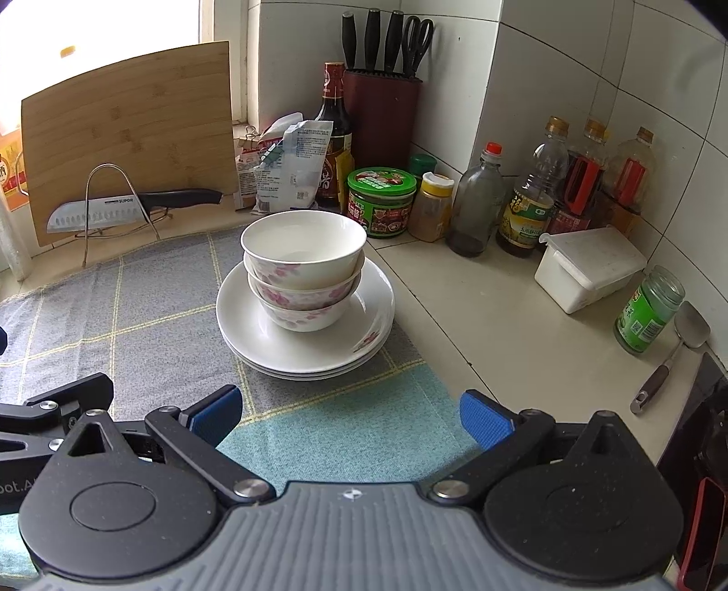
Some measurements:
### Which one is farther, camera-wise: the surface at 398,122 or the grey checked cloth @ 137,314?
surface at 398,122

### Need to know if the surface at 497,350 is further from the camera than the surface at 338,516. (yes/no)
yes

### From where this photo was taken, how far away is the counter @ 501,328? (Unit: centimetres) A rough figure will do.
39

### What depth does the camera see the surface at 312,441 at? (Unit: centimetres) A rough figure will do.
27

